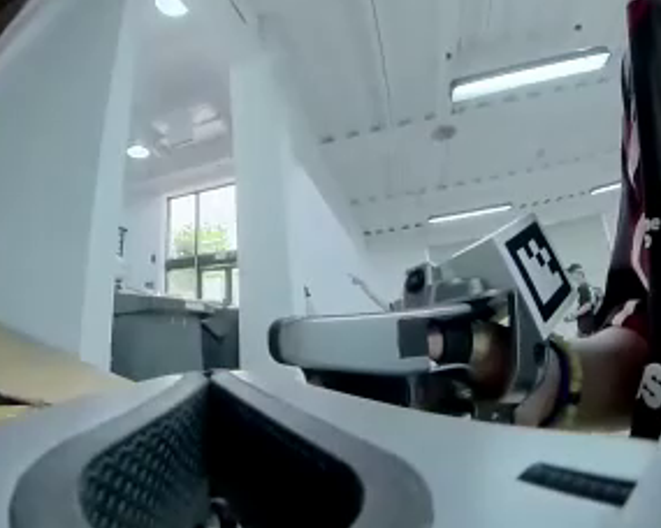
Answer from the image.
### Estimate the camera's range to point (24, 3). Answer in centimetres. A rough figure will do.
81 centimetres

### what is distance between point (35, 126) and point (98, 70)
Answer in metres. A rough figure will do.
0.31 metres

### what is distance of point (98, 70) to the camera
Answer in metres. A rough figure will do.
0.78 metres

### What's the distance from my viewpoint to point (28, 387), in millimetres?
339 millimetres

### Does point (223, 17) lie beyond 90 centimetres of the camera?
yes

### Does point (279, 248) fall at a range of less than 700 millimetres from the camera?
no

